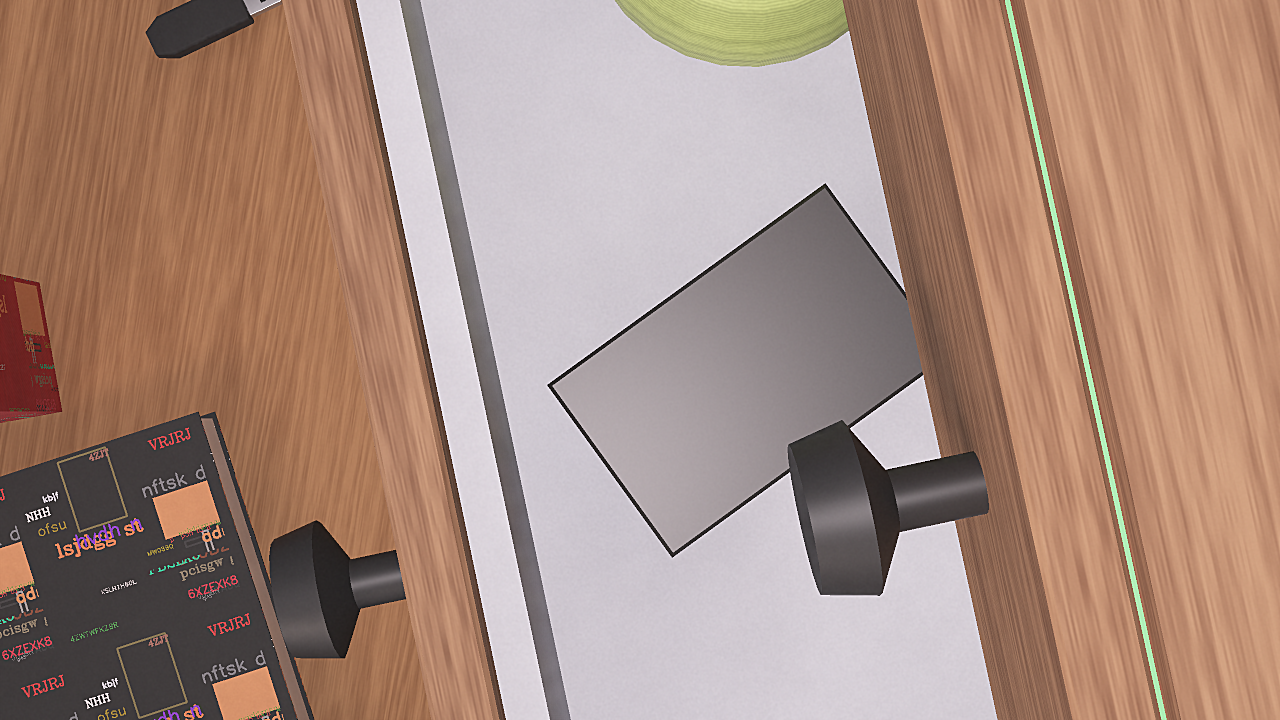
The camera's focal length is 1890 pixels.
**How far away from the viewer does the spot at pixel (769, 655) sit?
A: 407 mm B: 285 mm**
A: 407 mm

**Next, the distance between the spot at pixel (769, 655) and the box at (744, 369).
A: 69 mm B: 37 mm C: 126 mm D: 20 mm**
A: 69 mm

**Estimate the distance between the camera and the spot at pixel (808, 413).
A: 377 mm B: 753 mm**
A: 377 mm

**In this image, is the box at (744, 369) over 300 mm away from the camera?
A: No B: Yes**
B: Yes

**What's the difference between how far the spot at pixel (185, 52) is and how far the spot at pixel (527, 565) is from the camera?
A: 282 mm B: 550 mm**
A: 282 mm

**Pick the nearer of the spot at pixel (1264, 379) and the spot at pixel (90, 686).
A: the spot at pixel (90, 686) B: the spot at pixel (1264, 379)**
B: the spot at pixel (1264, 379)

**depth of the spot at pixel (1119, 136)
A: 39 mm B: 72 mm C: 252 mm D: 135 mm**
C: 252 mm

